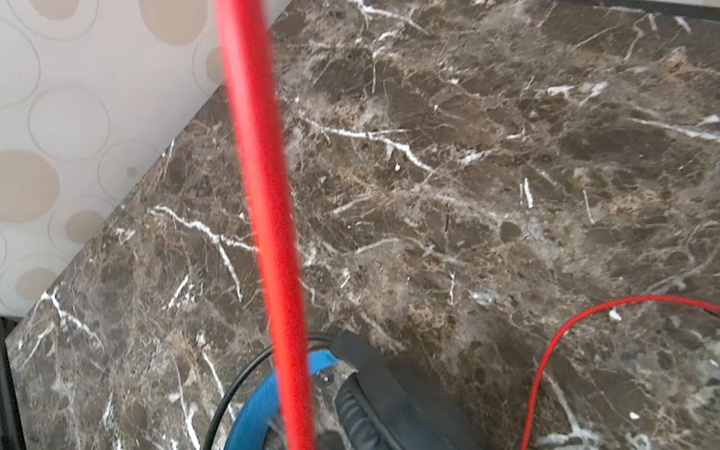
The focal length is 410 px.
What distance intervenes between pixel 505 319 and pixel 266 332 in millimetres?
206

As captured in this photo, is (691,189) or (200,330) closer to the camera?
(691,189)

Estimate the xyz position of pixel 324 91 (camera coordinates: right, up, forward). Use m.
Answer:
(-0.047, 0.156, 0.507)

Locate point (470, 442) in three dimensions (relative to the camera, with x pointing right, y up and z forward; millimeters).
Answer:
(52, -99, 208)

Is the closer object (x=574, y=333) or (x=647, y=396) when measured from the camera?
(x=647, y=396)

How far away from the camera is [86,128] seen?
0.560m

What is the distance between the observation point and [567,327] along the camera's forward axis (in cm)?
29.4

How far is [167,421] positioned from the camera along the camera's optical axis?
14.77 inches

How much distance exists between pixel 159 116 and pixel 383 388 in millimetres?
584

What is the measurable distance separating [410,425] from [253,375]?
0.200 m

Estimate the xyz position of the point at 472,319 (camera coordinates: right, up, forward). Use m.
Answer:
(0.081, -0.066, 0.319)

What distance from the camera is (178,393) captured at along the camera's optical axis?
384 millimetres

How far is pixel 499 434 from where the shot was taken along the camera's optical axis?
0.922ft

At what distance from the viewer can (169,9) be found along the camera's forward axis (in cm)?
57.7

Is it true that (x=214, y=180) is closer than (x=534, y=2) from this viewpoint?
No

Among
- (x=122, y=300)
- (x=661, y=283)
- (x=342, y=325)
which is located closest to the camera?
(x=661, y=283)

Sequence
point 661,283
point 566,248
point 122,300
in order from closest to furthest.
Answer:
point 661,283
point 566,248
point 122,300

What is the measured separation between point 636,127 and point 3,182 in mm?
724

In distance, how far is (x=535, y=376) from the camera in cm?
28.5

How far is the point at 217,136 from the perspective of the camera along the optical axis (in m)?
0.554

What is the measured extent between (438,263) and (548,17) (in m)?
0.260

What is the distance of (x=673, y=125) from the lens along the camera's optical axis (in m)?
0.332

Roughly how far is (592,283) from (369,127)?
0.823 ft
